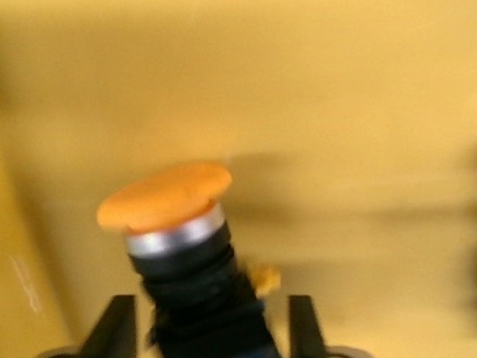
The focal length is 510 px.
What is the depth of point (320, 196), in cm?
16.4
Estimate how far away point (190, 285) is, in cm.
14.2
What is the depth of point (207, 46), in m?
0.14
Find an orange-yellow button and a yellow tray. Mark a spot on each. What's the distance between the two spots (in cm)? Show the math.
Orange-yellow button: pixel (175, 195), depth: about 14.4 cm
Yellow tray: pixel (54, 18), depth: about 14.2 cm
Difference across the image: about 6.0 cm
Depth difference = 14.4 - 14.2 = 0.2 cm
Total distance = sqrt(difference across the image^2 + depth difference^2) = sqrt(6.0^2 + 0.2^2) = 6.0 cm
